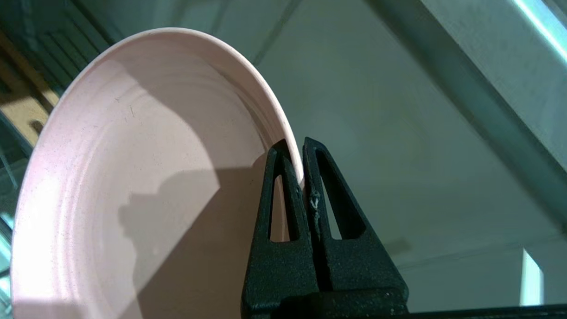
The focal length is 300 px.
excess range of the spot at pixel 446,302 relative to the spot at pixel 59,211:
7 in.
true distance the spot at pixel 67,237 to the spot at pixel 93,148:
2 in.
depth of the spot at pixel 100,244:
7 in.
3D dist the spot at pixel 446,302 to the spot at pixel 65,201:
16 in.
the spot at pixel 71,203 camera range:
7 in.
the spot at pixel 93,148 observed depth:
8 in.
